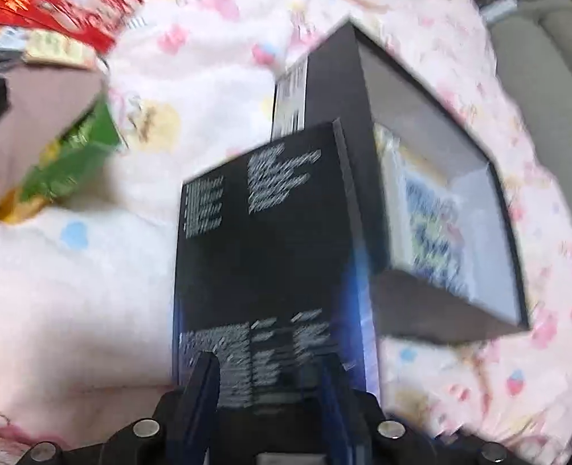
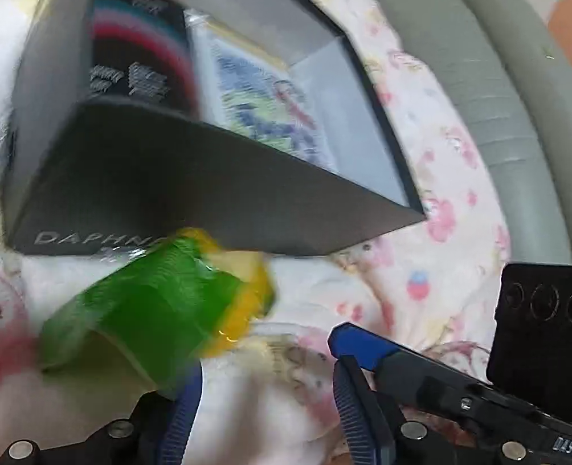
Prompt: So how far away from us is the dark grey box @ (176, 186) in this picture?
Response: 11.5 centimetres.

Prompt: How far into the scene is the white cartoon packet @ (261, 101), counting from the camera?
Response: 26.9 centimetres.

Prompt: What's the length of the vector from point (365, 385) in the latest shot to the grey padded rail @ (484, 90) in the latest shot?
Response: 83.9 centimetres.

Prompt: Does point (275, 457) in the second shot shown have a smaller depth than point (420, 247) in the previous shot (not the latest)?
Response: Yes.

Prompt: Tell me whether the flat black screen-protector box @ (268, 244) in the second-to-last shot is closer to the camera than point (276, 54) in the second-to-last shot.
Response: Yes.

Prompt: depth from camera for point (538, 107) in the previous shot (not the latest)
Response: 78.3 centimetres.

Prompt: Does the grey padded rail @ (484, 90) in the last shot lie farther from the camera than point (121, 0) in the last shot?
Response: Yes.

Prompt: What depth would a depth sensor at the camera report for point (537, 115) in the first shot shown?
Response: 77.9 centimetres.

